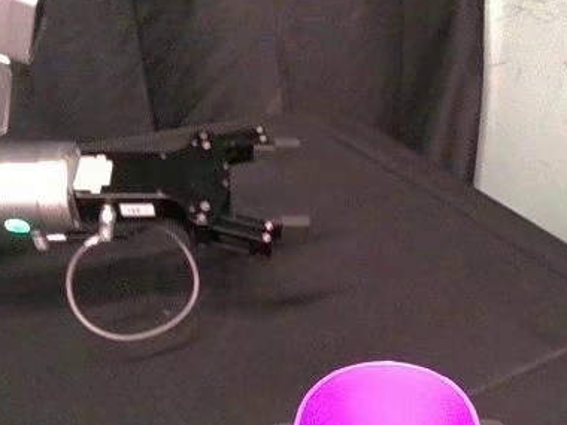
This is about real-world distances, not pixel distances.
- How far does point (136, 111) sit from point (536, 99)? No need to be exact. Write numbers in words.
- fifty-nine centimetres
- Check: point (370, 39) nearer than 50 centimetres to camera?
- no
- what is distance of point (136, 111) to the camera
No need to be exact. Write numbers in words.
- eighty-two centimetres
